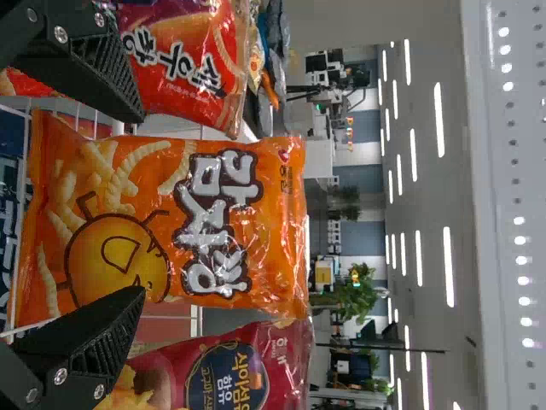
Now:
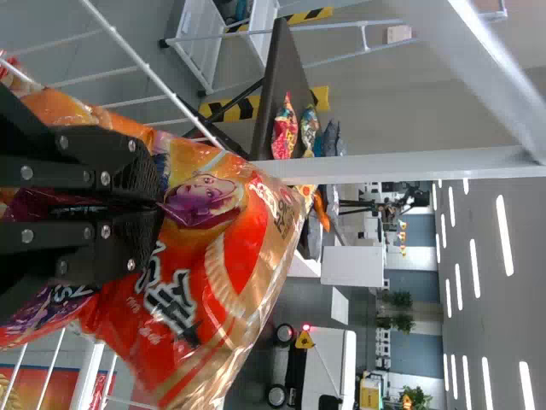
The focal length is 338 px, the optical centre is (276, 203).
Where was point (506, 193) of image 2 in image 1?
[443, 81]
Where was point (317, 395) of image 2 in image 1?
hidden
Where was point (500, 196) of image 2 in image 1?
[437, 83]
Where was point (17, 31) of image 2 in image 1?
out of view
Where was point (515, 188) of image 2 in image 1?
[451, 75]
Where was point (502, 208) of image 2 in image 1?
[439, 96]
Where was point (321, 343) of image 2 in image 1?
hidden
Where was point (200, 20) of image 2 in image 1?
out of view
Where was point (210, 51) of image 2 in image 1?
out of view
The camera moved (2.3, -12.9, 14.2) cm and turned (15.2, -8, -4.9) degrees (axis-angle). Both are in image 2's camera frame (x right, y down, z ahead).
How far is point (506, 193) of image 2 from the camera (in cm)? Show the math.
Match in image 1: (443, 81)
Lens distortion: small
Corrected for the turn = (443, 81) rotated by (-15.2, 8, 4.9) degrees = (502, 186)
Disparity in y = 186 - 193 = -7 px, too small to triangulate
Estimated depth ≈ 484.8 cm
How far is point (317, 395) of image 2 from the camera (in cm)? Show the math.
Match in image 1: hidden, so can't triangulate
Estimated depth ≈ 284.3 cm
